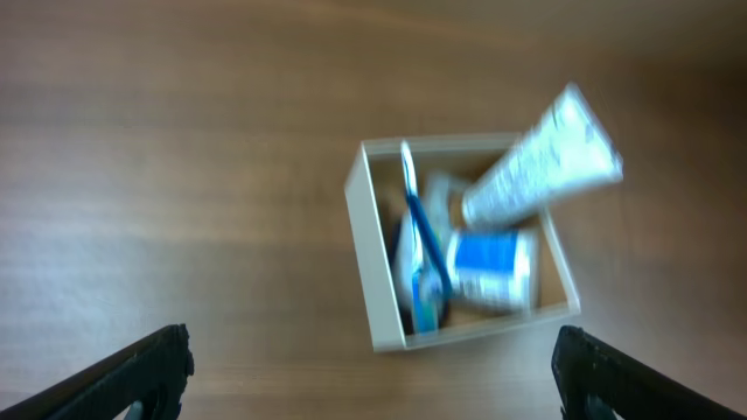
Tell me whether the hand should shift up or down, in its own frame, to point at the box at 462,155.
down

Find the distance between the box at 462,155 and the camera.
40.2 centimeters

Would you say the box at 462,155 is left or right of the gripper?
right

